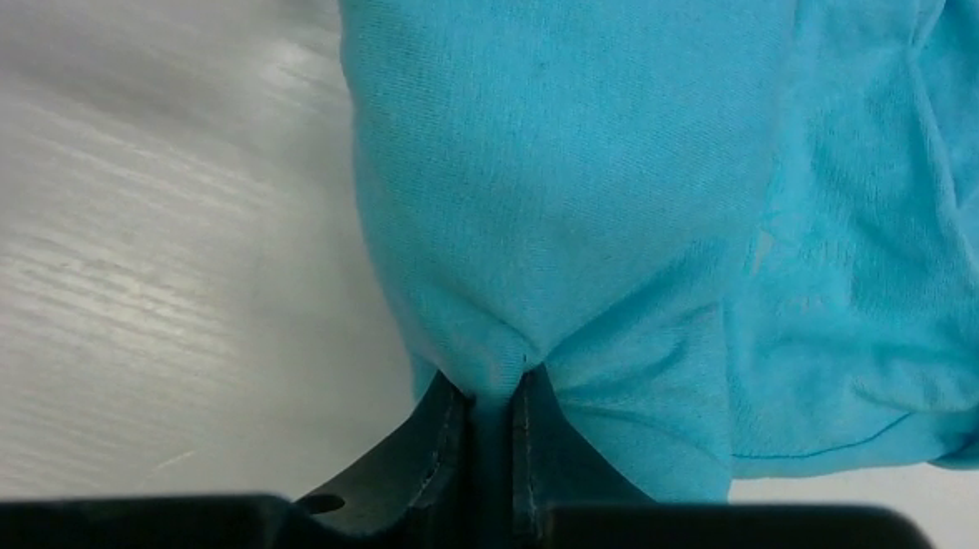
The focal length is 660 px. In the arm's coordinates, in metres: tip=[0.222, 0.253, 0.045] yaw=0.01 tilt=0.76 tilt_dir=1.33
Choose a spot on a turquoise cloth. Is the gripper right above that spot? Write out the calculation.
Turquoise cloth: at (700, 147)
Where the gripper would land: (479, 357)
Offset right in the image ≈ 0.037 m
Offset up in the image ≈ 0.050 m
Image right, in the arm's axes = (cos(yaw), sin(yaw)) = (cos(0.01), sin(0.01)) = (1.000, 0.010)
Image up, in the arm's axes = (-sin(yaw), cos(yaw)) = (-0.010, 1.000)
Move = offset right * image right + offset up * image up = 0.037 * (1.000, 0.010) + 0.050 * (-0.010, 1.000) = (0.036, 0.050) m
Target = tip + move = (0.222, 0.253) + (0.036, 0.050) = (0.258, 0.303) m
Length of the move = sqrt(0.036^2 + 0.050^2) = 0.062 m
Lined up (within 0.02 m)? 0.062 >= 0.02, so no
